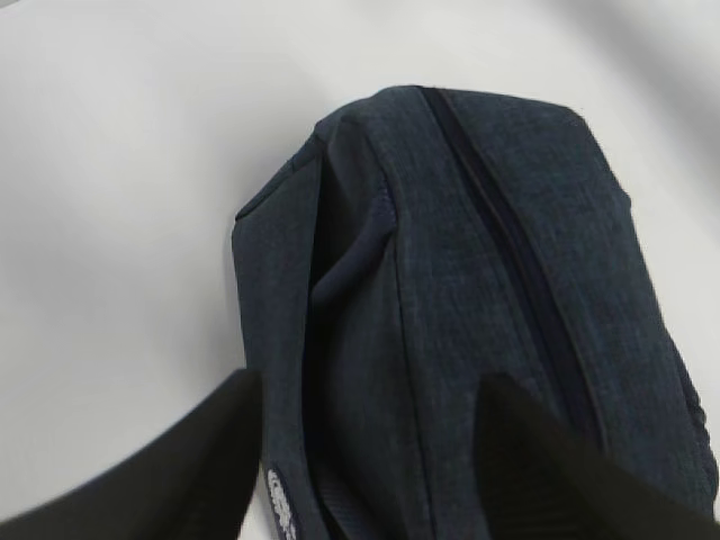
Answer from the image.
depth from camera for the point at [186, 522]
Options: 6 in | 3 in | 2 in | 4 in
Answer: 3 in
the depth at the point at [435, 125]?
Options: 17 in | 37 in | 80 in | 8 in
Answer: 8 in
At what distance from the camera does the point at [574, 101] appear?
Options: 36 in | 18 in | 25 in | 12 in
Answer: 18 in
